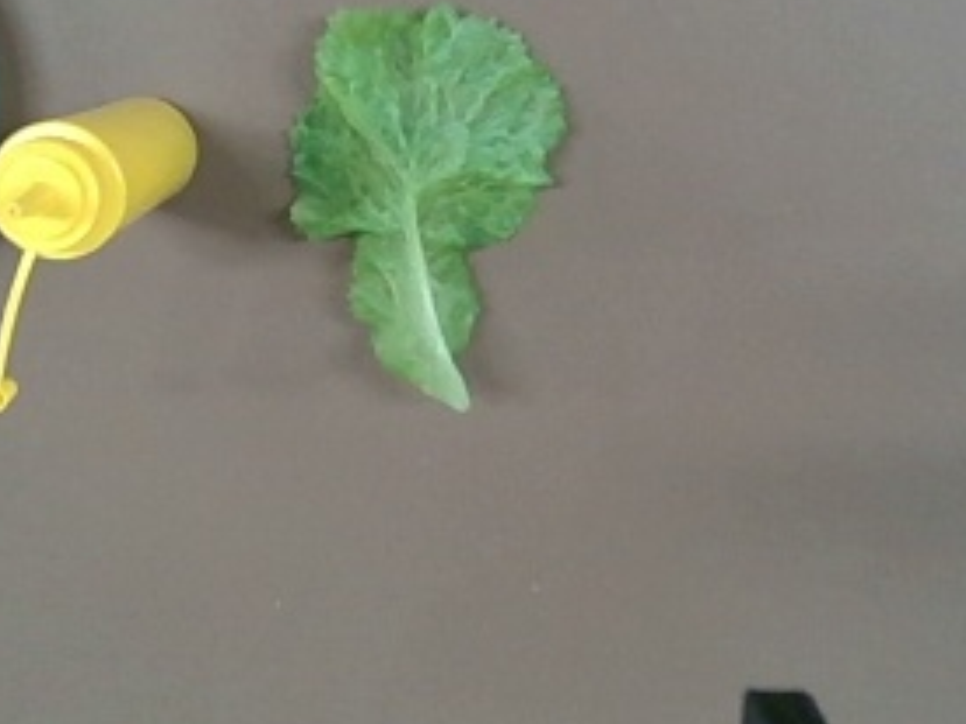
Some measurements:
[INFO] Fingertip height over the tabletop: 0.443 meters
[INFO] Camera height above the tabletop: 0.593 meters
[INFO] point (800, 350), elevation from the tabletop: 0.000 meters
